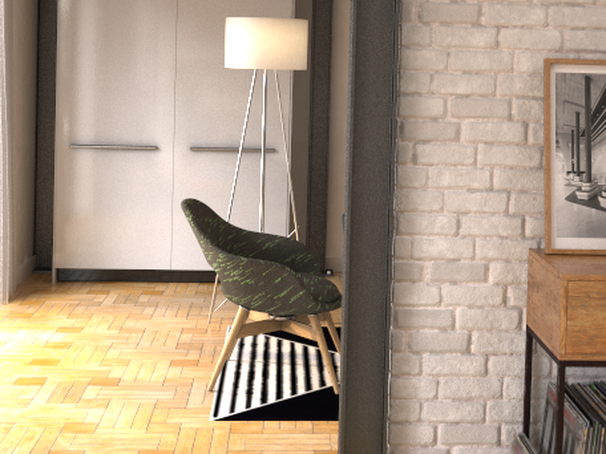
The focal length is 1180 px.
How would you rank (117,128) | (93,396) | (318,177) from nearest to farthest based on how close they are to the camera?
1. (93,396)
2. (117,128)
3. (318,177)

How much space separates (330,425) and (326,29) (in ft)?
12.4

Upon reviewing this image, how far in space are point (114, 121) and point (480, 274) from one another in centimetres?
449

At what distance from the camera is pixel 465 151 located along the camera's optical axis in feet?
11.6

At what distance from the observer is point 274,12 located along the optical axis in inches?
297

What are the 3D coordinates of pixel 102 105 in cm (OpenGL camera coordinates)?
(-128, 78, -762)

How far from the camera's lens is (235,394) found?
539 centimetres

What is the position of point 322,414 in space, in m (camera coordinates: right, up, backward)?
(0.09, -0.79, -5.11)

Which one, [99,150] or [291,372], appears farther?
[99,150]

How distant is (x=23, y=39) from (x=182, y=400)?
326cm

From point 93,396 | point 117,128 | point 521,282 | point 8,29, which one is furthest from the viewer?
point 117,128

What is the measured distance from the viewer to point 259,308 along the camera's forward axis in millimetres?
5398

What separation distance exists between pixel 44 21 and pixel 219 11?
1.30 m

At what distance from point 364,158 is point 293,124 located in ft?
15.7

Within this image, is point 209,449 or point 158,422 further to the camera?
point 158,422

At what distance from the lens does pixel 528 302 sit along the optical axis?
11.7 ft

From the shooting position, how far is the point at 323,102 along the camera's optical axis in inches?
320

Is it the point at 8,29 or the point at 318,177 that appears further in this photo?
the point at 318,177

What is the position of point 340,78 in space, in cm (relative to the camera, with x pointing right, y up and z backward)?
(26, 104, -820)

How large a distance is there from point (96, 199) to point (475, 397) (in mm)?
4521

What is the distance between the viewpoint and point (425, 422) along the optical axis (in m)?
3.65

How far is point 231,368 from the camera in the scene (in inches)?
229

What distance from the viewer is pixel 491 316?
11.8 ft
